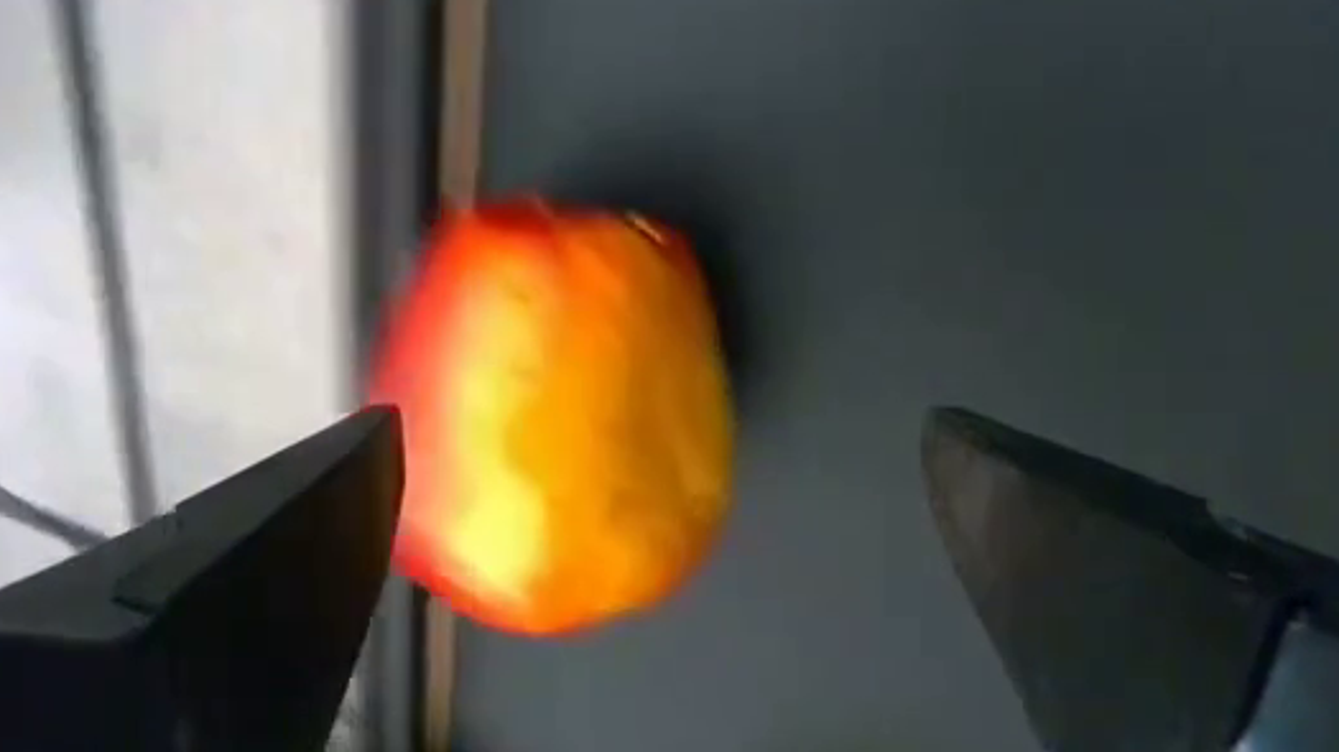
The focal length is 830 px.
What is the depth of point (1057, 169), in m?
0.156
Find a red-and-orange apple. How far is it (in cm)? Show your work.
Pixel: (554, 416)
Endpoints: (522, 202), (584, 625)
Span in the image = sqrt((584 - 522)^2 + (625 - 202)^2) = 428 px
Actual span ≈ 7.5 cm
Distance = focal length * actual span / span in the image = 830 * 7.5 / 428 = 14.5 cm
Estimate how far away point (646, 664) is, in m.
0.238
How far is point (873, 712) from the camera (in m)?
0.217
